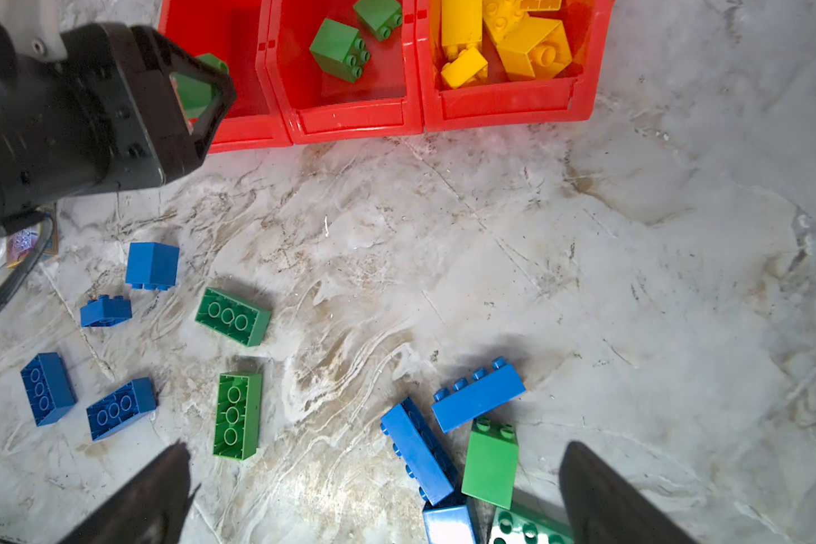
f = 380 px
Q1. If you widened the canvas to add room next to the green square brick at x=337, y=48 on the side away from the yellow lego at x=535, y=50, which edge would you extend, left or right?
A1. Left.

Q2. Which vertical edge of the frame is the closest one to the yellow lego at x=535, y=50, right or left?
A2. Right.

